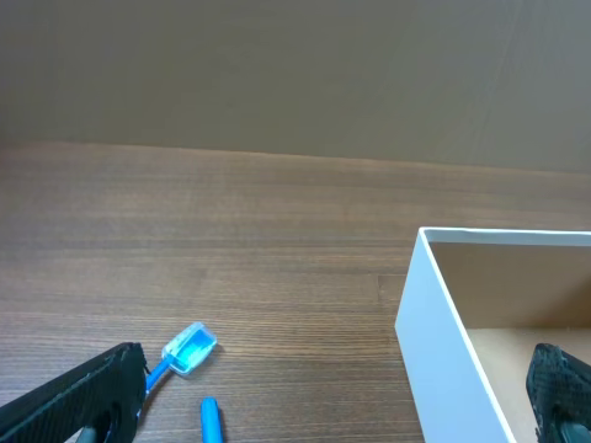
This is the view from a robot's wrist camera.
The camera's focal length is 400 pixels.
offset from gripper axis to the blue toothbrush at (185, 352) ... 10.9 centimetres left and 13.5 centimetres down
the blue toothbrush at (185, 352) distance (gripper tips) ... 22.4 centimetres
